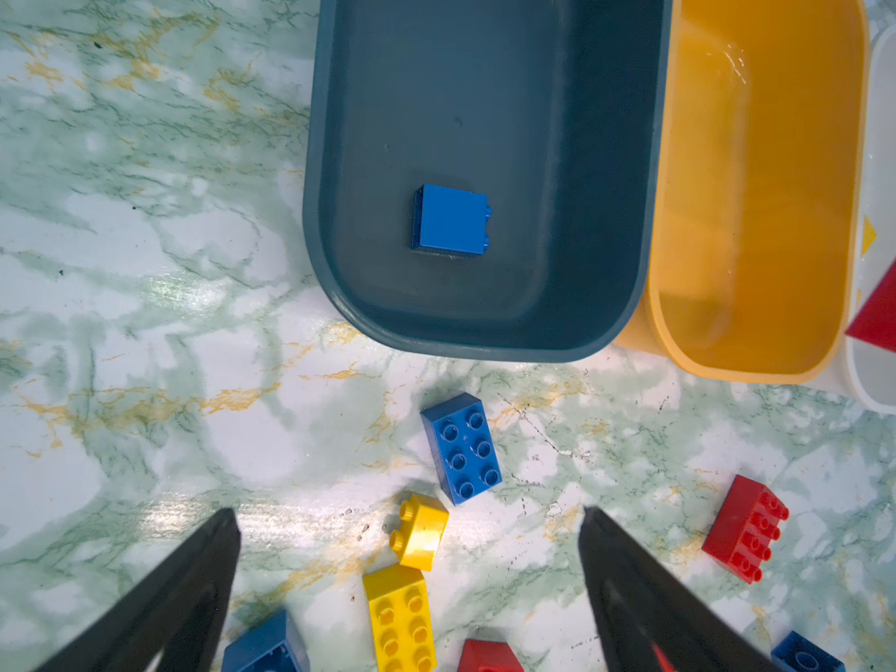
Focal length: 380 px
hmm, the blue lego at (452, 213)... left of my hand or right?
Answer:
The blue lego at (452, 213)? right.
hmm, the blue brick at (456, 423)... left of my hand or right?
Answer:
The blue brick at (456, 423)? right.
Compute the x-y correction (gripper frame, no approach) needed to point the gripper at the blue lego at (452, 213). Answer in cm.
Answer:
In the gripper's own frame, pointing the fingers straight at the blue lego at (452, 213) calls for a shift of 2.9 cm right and 4.0 cm up.
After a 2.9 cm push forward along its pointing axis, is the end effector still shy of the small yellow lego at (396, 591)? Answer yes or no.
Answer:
yes
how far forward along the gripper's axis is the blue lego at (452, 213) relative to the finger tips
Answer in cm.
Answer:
About 14.8 cm.
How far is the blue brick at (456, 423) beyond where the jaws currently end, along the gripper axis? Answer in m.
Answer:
Approx. 0.101 m.
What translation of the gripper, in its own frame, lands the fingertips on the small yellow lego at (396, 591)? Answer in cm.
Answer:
It's 0.3 cm left, 12.8 cm down and 5.6 cm forward.
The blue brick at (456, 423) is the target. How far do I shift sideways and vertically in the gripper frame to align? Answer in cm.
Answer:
In gripper coordinates, pointing the fingers straight at the blue brick at (456, 423) calls for a shift of 3.1 cm right and 5.8 cm down.
